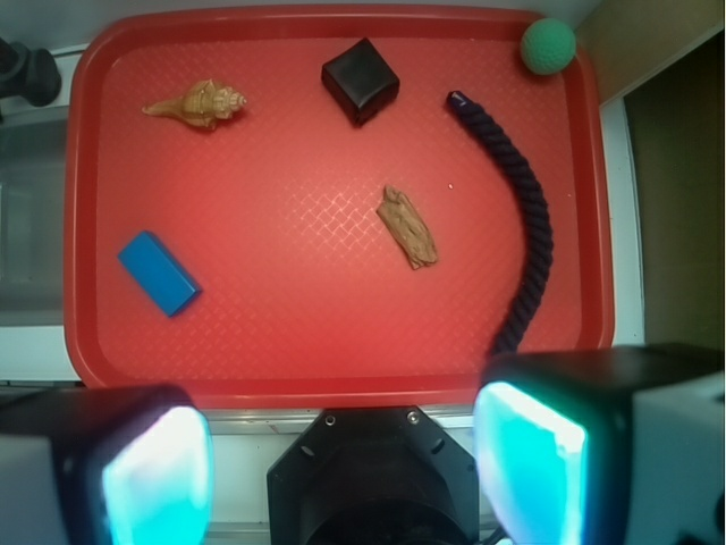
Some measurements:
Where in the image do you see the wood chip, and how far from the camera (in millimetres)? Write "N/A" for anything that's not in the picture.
(x=408, y=228), 268 millimetres
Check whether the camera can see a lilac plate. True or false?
false
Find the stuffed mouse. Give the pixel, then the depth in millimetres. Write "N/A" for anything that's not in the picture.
N/A
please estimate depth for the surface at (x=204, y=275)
around 276 millimetres
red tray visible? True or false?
true
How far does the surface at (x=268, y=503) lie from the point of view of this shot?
around 266 millimetres
